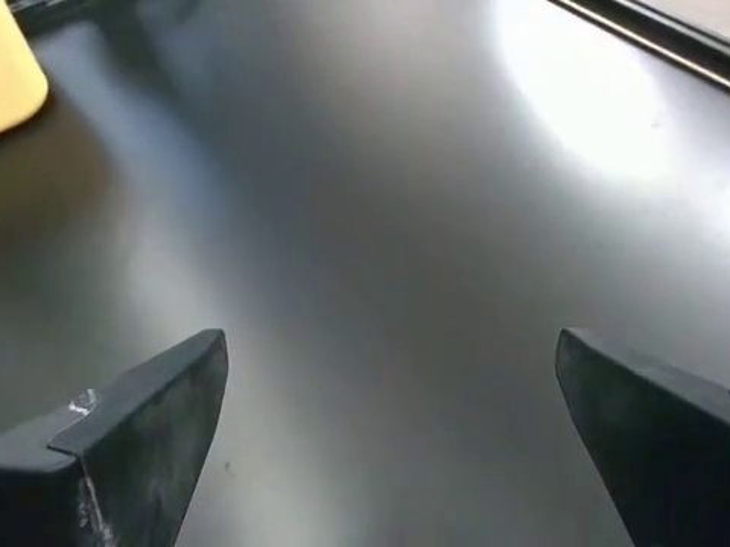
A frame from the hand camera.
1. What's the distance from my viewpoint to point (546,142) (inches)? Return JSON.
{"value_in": 15.1}
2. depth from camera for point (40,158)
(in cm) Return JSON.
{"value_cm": 41.2}
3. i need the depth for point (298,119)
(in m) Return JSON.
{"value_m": 0.416}
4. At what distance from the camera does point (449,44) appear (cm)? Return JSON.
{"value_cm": 45.8}
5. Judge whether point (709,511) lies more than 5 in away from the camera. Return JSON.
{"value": false}
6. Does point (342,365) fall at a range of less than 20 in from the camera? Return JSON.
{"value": true}
